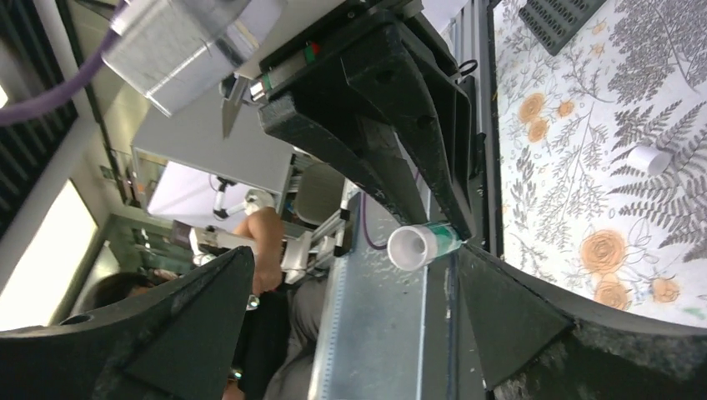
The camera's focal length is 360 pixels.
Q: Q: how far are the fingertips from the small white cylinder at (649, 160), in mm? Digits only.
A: 279
